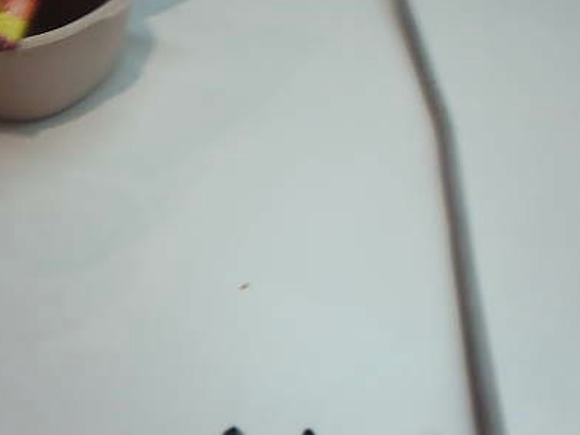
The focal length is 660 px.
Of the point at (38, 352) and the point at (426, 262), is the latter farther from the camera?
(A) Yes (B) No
A
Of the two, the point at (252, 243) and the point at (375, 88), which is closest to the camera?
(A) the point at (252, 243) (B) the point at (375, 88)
A
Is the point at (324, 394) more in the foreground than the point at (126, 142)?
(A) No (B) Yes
B
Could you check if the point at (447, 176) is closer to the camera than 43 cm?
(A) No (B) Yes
B
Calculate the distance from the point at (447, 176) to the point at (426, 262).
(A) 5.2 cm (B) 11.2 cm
A
